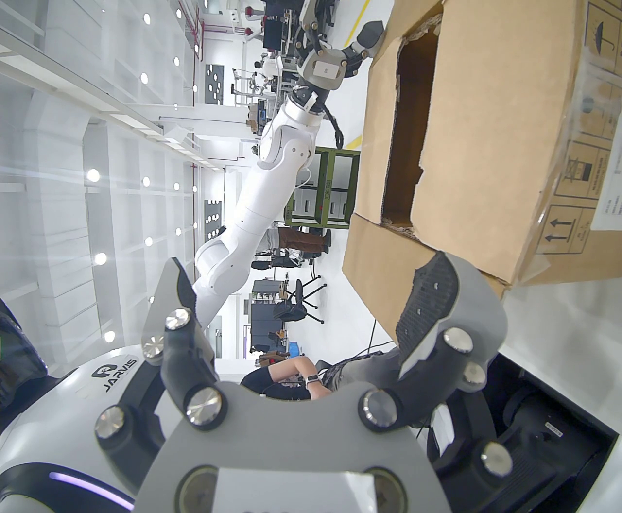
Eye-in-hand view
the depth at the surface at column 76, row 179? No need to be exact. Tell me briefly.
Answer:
The distance from the camera to the surface at column 76, row 179 is 330 centimeters.
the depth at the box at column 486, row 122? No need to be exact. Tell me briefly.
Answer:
The distance from the camera to the box at column 486, row 122 is 15 centimeters.
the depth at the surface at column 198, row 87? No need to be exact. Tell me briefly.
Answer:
The distance from the camera to the surface at column 198, row 87 is 584 centimeters.
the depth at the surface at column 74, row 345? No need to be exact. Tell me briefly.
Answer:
The distance from the camera to the surface at column 74, row 345 is 350 centimeters.
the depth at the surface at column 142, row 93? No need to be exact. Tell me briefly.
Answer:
The distance from the camera to the surface at column 142, row 93 is 416 centimeters.
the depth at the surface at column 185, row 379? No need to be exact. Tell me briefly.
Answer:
The distance from the camera to the surface at column 185, row 379 is 7 centimeters.
